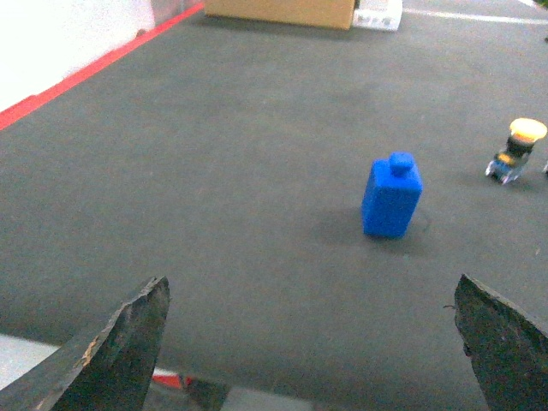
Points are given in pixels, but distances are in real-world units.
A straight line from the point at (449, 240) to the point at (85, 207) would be 42.4 cm long.
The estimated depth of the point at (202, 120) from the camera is 58.3 cm.
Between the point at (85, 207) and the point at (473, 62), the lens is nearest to the point at (85, 207).
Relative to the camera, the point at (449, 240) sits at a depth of 39.1 cm.
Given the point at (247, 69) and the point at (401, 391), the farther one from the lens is the point at (247, 69).
